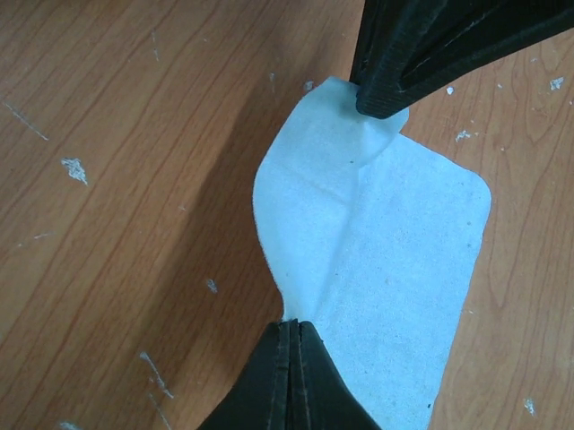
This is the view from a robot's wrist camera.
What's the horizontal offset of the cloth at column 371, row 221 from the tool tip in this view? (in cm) 3.8 cm to the right
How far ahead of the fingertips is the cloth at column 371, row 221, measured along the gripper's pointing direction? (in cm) About 7.4 cm
